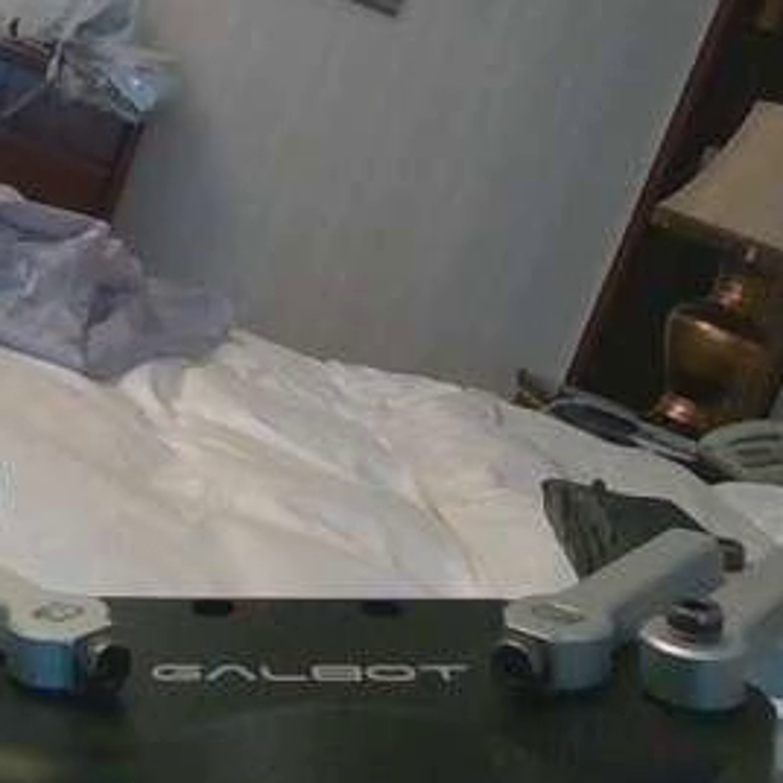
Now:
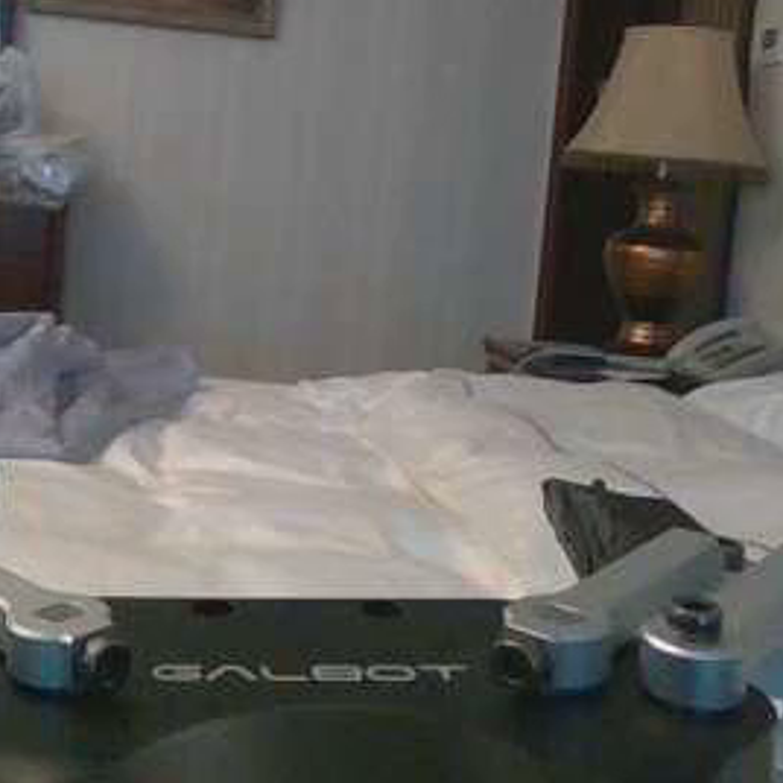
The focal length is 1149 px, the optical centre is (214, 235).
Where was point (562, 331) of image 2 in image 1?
[598, 384]
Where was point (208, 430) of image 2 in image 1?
[230, 384]
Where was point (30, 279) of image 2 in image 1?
[91, 183]
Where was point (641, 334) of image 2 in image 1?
[678, 410]
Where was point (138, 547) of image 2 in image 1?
[140, 486]
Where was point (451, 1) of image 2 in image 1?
[581, 26]
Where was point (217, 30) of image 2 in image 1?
out of view
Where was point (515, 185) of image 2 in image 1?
[591, 227]
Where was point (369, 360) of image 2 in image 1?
[396, 358]
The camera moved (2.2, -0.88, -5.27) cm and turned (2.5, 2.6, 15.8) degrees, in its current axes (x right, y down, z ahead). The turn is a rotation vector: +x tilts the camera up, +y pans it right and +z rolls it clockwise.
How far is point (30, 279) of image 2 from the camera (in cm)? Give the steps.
In image 1: (91, 183)
Lens distortion: small
With the camera's turn undone = (91, 183) rotated by (-2.5, -2.6, -15.8) degrees = (36, 275)
Shift in x = 36 − 30 = 6 px, too small to triangulate
Depth ≈ 323.0 cm
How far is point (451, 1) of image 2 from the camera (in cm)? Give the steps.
In image 1: (581, 26)
Lens distortion: small
With the camera's turn undone = (581, 26) rotated by (-2.5, -2.6, -15.8) degrees = (460, -4)
Shift in x = 460 − 451 = 9 px, too small to triangulate
Depth ≈ 379.1 cm
